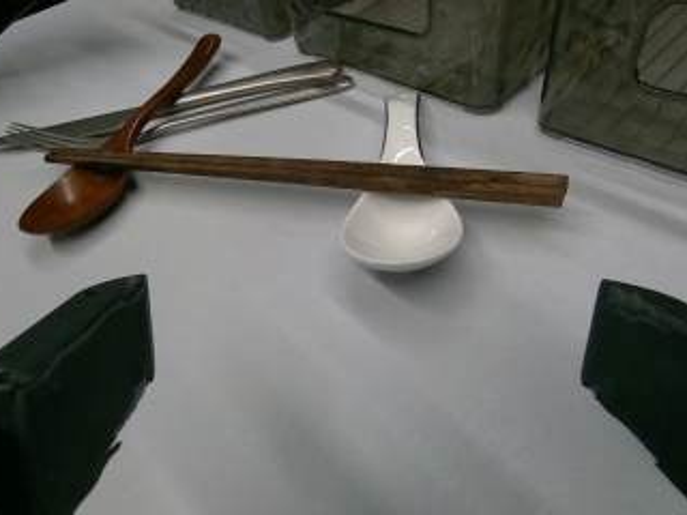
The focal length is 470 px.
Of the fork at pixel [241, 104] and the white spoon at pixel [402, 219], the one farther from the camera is the fork.
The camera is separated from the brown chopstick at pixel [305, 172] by 192 millimeters.
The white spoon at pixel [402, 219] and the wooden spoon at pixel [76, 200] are 158 millimeters apart.
